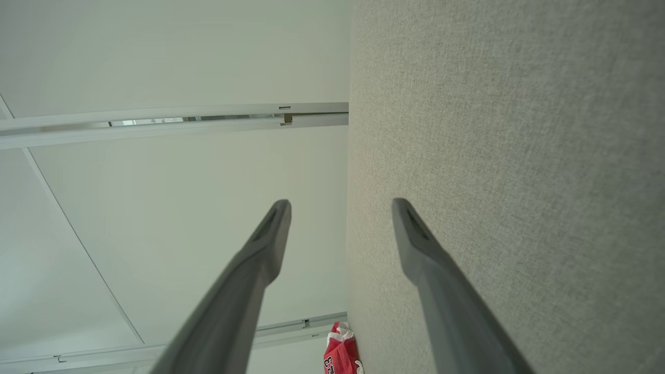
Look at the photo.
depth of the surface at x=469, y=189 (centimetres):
16
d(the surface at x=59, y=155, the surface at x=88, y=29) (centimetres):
37
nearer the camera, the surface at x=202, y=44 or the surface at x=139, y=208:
surface at x=202, y=44
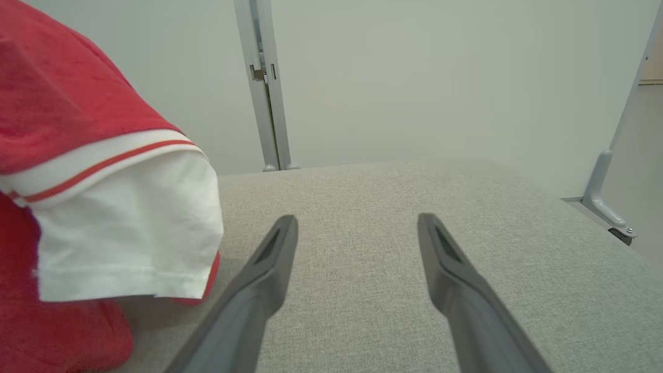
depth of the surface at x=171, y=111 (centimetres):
79
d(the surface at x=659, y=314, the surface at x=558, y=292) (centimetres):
8
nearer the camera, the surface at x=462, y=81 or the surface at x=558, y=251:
surface at x=558, y=251
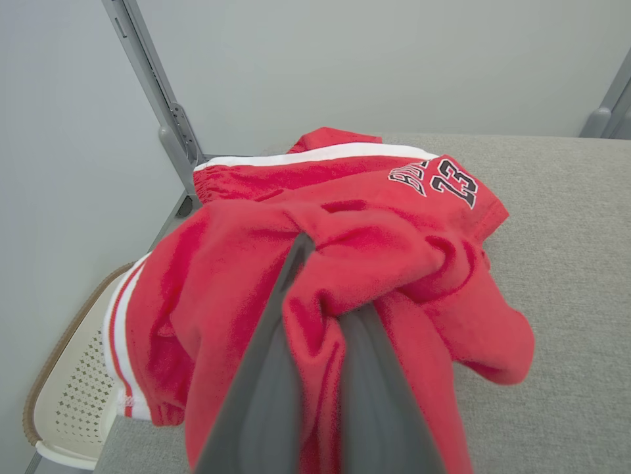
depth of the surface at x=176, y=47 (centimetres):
66
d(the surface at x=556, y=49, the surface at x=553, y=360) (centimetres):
62
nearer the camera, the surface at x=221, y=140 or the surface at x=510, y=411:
surface at x=510, y=411
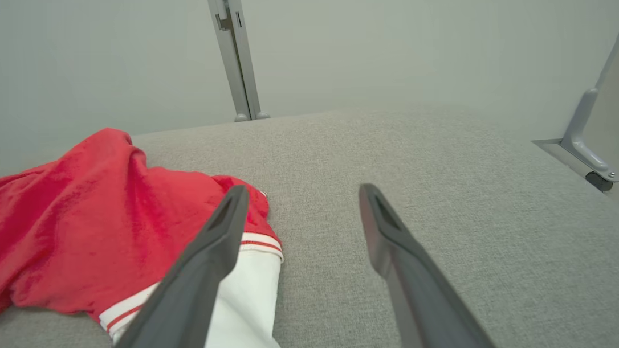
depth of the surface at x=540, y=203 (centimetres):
28
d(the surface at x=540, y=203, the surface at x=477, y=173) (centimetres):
6
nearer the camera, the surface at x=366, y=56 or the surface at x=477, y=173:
surface at x=477, y=173
